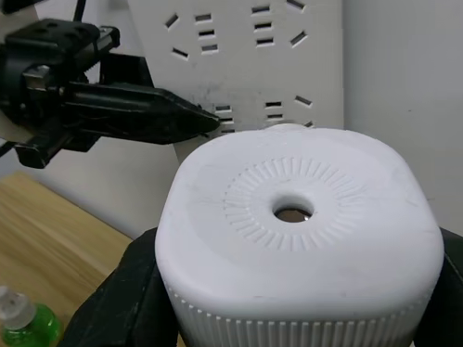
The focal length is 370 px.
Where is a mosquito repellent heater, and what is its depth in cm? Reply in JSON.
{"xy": [299, 240], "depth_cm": 7.0}
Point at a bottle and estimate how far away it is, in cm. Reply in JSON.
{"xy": [31, 327], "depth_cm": 33.2}
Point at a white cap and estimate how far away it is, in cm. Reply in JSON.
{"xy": [14, 308], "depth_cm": 32.2}
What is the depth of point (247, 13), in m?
0.164
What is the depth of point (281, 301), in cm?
6.0
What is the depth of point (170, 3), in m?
0.168
